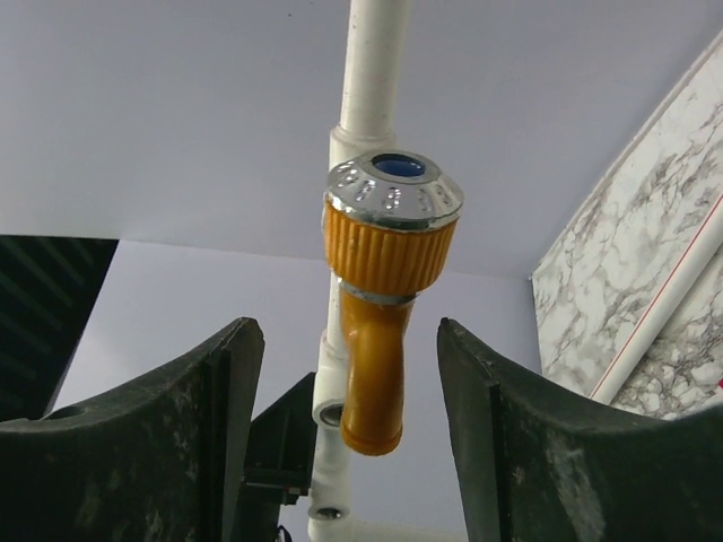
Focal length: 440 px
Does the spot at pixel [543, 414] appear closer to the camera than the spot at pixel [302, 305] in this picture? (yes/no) Yes.
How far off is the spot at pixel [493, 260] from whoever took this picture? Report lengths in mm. Along the camera's viewing axis, the spot at pixel [493, 260] is 955 mm out.
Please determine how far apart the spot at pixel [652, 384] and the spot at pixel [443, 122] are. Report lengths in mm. The 3D distance between the spot at pixel [652, 384] and the spot at pixel [443, 122] comes to 442 mm.
